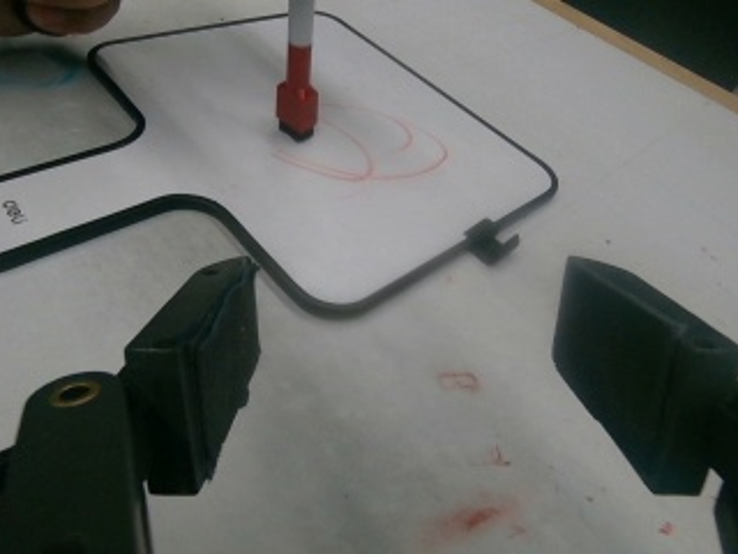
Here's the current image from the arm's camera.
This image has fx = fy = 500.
The distance between the lens and the small black clip at pixel (487, 238) is 213 millimetres.
The distance between the lens and the small handled whiteboard at pixel (227, 148) is 219 millimetres.
The distance between the lens and pixel (573, 527) is 145 millimetres.
The distance between the lens and pixel (506, 181) is 245 millimetres.
The distance between the lens and pixel (324, 409) is 154 millimetres.
The distance between the lens and pixel (552, 448) is 160 millimetres.
